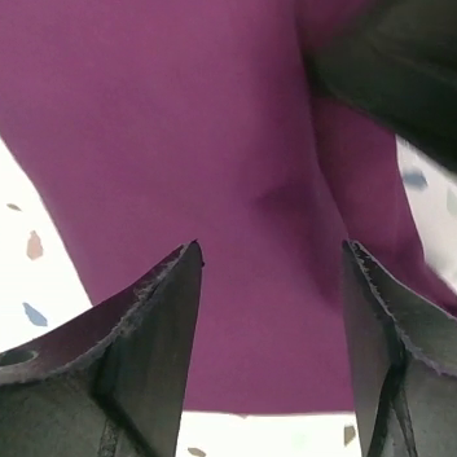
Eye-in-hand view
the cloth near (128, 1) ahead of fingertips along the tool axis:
108 mm
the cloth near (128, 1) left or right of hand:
left
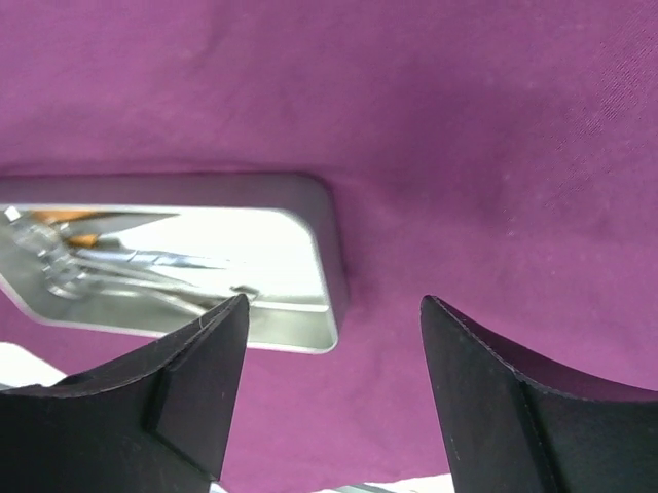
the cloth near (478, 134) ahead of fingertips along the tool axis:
45 mm
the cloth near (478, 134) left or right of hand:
right
